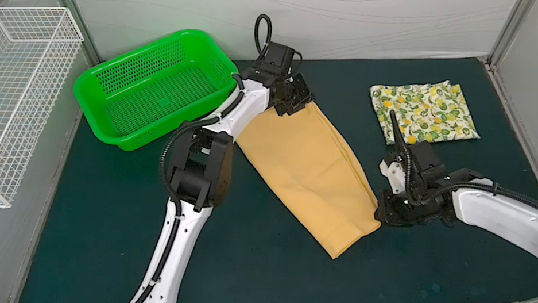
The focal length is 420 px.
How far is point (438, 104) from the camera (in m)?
1.121
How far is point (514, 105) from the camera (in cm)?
120.5
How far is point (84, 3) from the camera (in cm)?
111.0
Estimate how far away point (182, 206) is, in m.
0.677
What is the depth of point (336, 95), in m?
1.165
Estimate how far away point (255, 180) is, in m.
0.985
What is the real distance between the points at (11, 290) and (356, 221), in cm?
73.5
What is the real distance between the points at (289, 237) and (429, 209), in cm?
32.8
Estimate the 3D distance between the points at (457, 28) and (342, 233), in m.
0.683
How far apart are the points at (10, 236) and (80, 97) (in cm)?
33.9
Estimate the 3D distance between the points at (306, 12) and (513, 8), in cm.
56.3
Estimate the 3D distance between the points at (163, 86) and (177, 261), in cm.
61.0
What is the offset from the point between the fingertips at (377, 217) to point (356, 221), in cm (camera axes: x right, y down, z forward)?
-4.7, 0.5, -1.3
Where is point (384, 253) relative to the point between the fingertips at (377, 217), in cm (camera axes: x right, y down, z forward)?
0.9, 7.1, -2.5
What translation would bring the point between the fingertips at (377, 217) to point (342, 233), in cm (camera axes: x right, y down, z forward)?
-8.0, 2.7, -2.6
